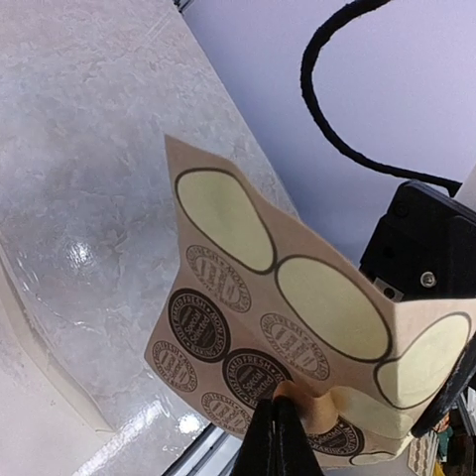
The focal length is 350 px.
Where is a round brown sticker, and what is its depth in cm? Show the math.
Location: (290, 341)
Endpoints: (264, 315), (326, 378)
Size in pixels = √((326 − 264)² + (378 − 315)²) = 88 px
True size ≈ 2.3 cm
Depth = focal length × true size / size in pixels = 350 × 2.3 / 88 = 9.1 cm
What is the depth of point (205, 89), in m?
0.590
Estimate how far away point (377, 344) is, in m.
0.069
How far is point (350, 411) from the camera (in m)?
0.085
